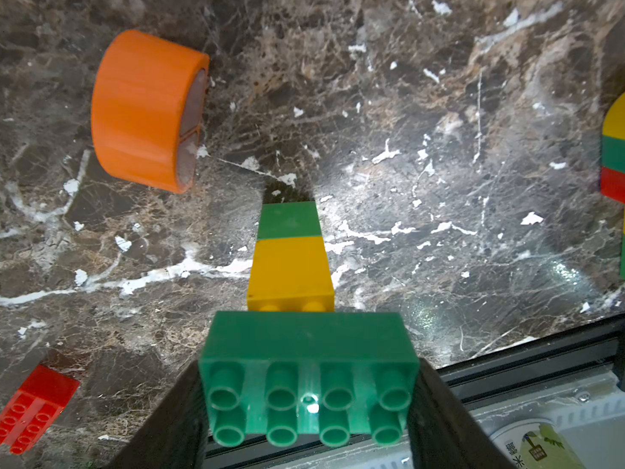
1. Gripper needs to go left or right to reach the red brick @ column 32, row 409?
left
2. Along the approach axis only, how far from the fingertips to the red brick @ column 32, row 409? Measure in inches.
2.3 inches
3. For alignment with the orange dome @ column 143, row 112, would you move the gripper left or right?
left
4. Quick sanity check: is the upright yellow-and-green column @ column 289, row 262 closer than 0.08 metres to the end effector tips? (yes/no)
yes
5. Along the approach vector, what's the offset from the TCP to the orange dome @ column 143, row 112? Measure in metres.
0.052 metres
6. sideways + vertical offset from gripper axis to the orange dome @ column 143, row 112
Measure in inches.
left: 2.5 inches, up: 2.8 inches
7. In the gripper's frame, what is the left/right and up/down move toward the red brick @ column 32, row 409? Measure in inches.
left: 7.6 inches, down: 4.7 inches
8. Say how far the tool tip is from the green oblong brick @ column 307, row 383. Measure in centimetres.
1.5 centimetres
